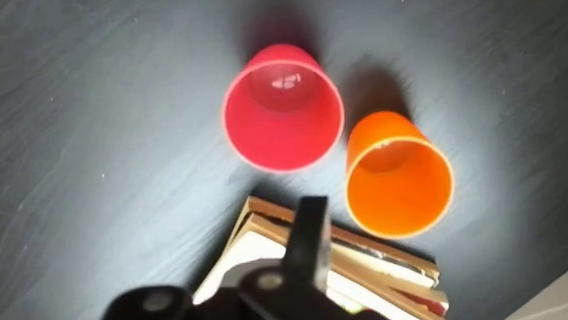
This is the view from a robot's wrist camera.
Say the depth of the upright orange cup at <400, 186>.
Approx. 18.5 inches
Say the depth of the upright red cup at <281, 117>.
Approx. 18.9 inches
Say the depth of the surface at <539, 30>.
Approx. 18.2 inches
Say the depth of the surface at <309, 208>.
Approx. 5.7 inches
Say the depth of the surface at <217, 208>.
Approx. 20.6 inches
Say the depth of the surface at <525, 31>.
Approx. 18.2 inches
